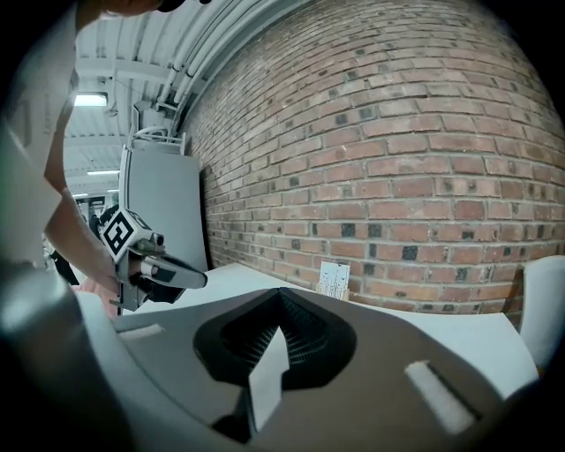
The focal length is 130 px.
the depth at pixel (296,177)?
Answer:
47.3 cm
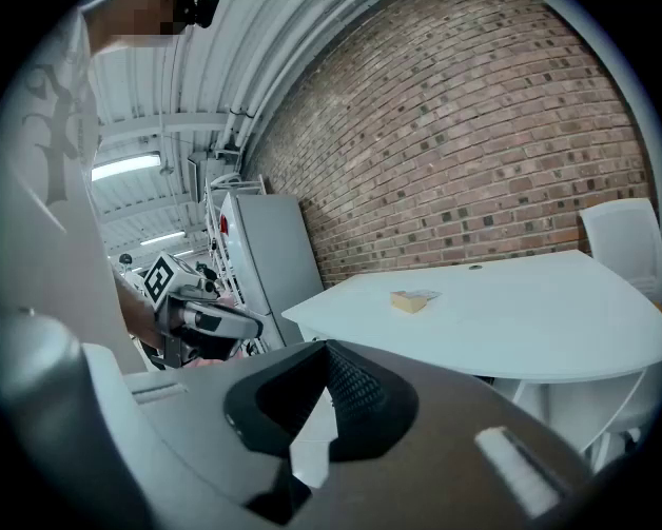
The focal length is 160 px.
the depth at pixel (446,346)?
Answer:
25.3 cm
